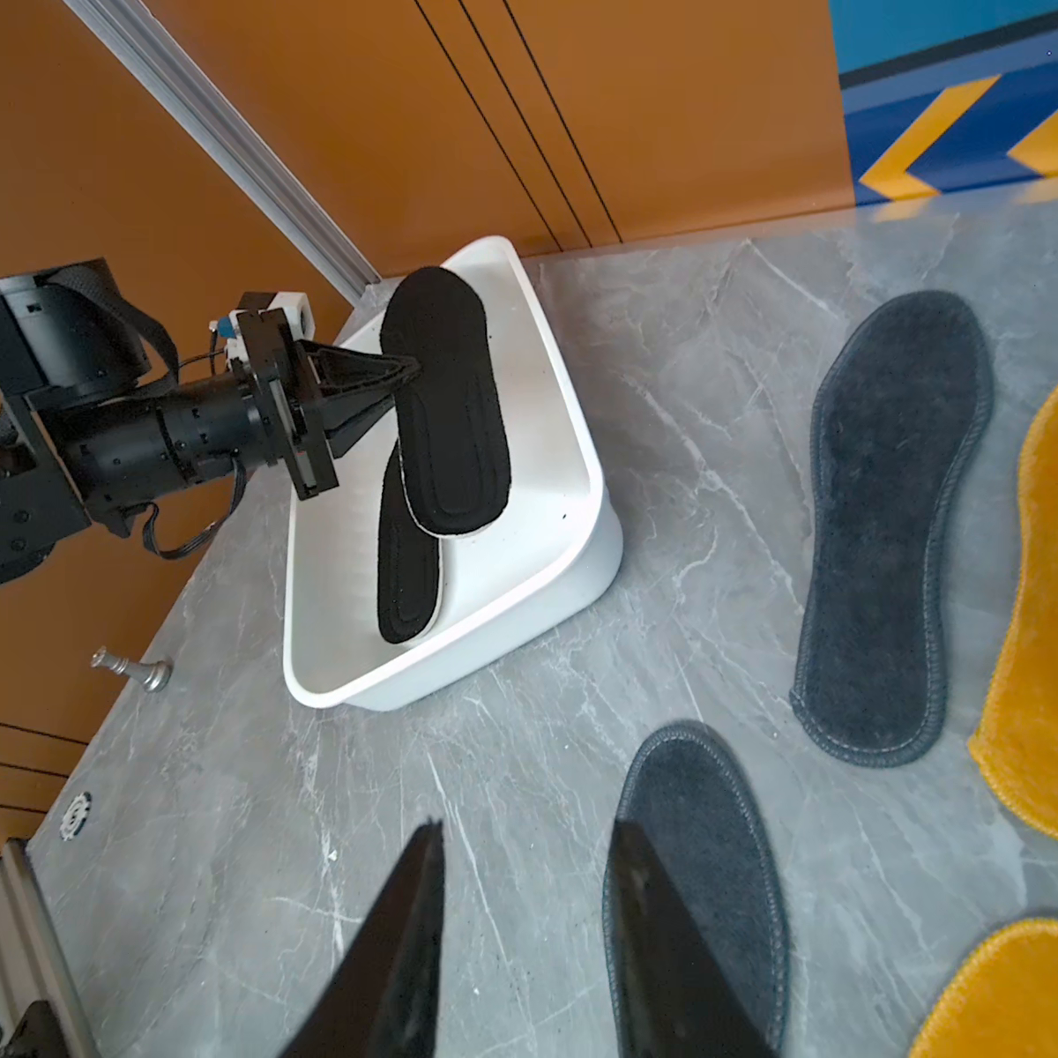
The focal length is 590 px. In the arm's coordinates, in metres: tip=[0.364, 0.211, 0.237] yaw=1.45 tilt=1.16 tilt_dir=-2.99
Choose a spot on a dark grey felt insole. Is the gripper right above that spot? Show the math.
Dark grey felt insole: at (707, 871)
Going straight down, the gripper lands at: (804, 928)
Error right in the picture ≈ -0.038 m
Error up in the picture ≈ 0.022 m
Picture right, in the arm's axes = (cos(yaw), sin(yaw)) = (cos(1.45), sin(1.45)) = (0.121, 0.993)
Picture up, in the arm's axes = (-sin(yaw), cos(yaw)) = (-0.993, 0.121)
Move = error right × picture right + error up × picture up = -0.038 × (0.121, 0.993) + 0.022 × (-0.993, 0.121) = (-0.026, -0.035) m
Target = tip + move = (0.364, 0.211) + (-0.026, -0.035) = (0.338, 0.176) m
Distance to move = √((-0.026)² + (-0.035)²) = 0.044 m
Lined up (within 0.02 m)? 0.044 ≥ 0.02, so no
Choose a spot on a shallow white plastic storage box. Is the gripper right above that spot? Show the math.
Shallow white plastic storage box: at (600, 548)
Going straight down, the gripper lands at: (804, 928)
Error right in the picture ≈ -0.059 m
Error up in the picture ≈ 0.170 m
Picture right, in the arm's axes = (cos(yaw), sin(yaw)) = (cos(1.45), sin(1.45)) = (0.121, 0.993)
Picture up, in the arm's axes = (-sin(yaw), cos(yaw)) = (-0.993, 0.121)
Move = error right × picture right + error up × picture up = -0.059 × (0.121, 0.993) + 0.170 × (-0.993, 0.121) = (-0.176, -0.038) m
Target = tip + move = (0.364, 0.211) + (-0.176, -0.038) = (0.188, 0.173) m
Distance to move = √((-0.176)² + (-0.038)²) = 0.180 m
Lined up (within 0.02 m)? 0.180 ≥ 0.02, so no
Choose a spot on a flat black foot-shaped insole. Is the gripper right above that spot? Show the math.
Flat black foot-shaped insole: at (443, 403)
Going straight down, the gripper lands at: (804, 928)
Error right in the picture ≈ -0.142 m
Error up in the picture ≈ 0.275 m
Picture right, in the arm's axes = (cos(yaw), sin(yaw)) = (cos(1.45), sin(1.45)) = (0.121, 0.993)
Picture up, in the arm's axes = (-sin(yaw), cos(yaw)) = (-0.993, 0.121)
Move = error right × picture right + error up × picture up = -0.142 × (0.121, 0.993) + 0.275 × (-0.993, 0.121) = (-0.290, -0.108) m
Target = tip + move = (0.364, 0.211) + (-0.290, -0.108) = (0.074, 0.103) m
Distance to move = √((-0.290)² + (-0.108)²) = 0.309 m
Lined up (within 0.02 m)? 0.309 ≥ 0.02, so no
